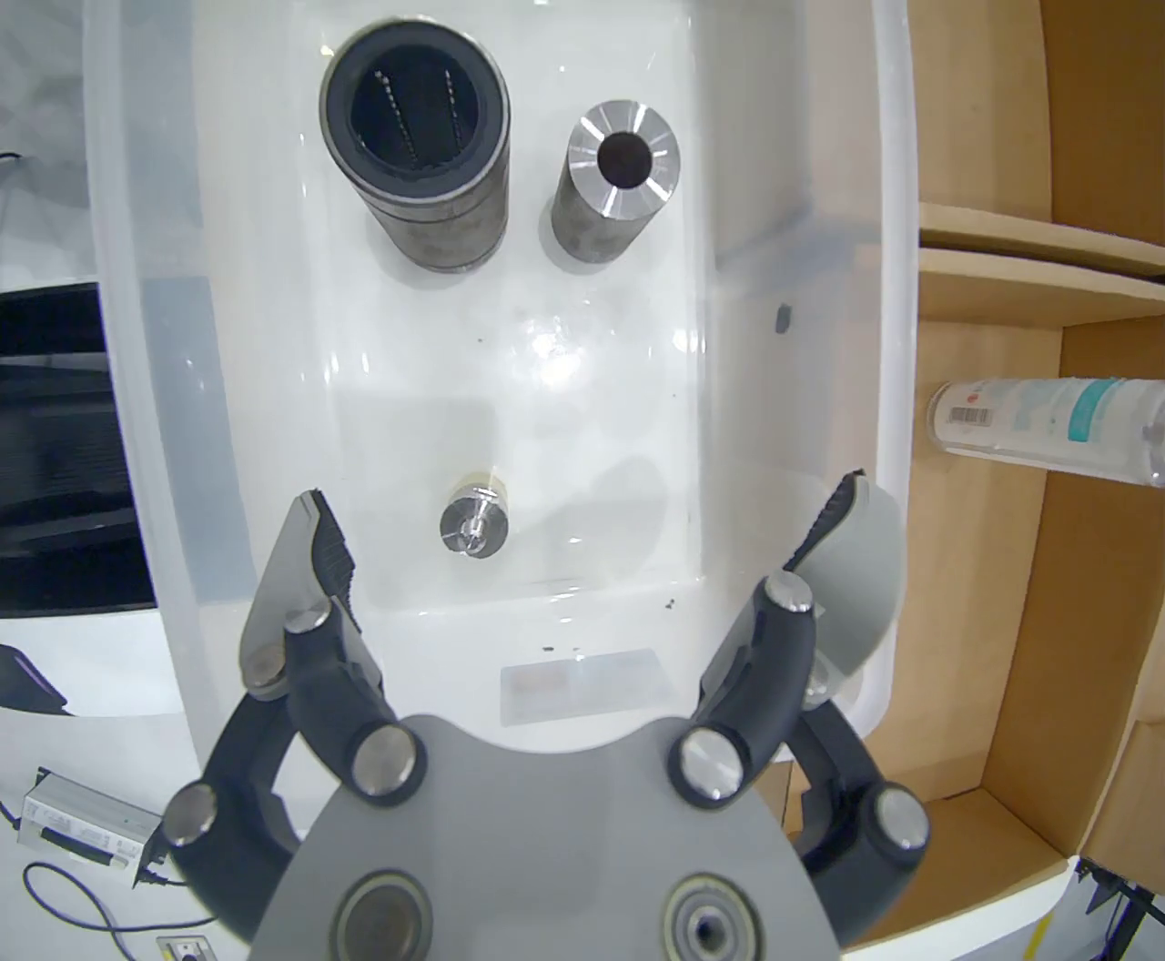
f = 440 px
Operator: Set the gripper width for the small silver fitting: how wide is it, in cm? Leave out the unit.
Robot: 2.3
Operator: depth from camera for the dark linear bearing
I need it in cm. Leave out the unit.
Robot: 15.3
